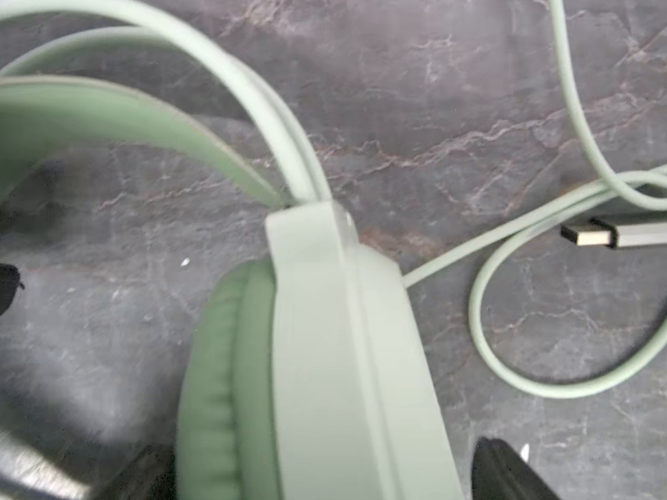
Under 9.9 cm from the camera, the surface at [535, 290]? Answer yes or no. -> No
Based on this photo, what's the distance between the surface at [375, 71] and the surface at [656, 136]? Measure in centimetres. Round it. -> Approximately 11 cm
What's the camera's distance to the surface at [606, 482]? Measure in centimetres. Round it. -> Approximately 17 cm
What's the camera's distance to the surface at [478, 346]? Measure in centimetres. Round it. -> Approximately 17 cm
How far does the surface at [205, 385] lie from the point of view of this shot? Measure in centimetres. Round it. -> Approximately 8 cm
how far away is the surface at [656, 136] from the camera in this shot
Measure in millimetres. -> Approximately 169 mm
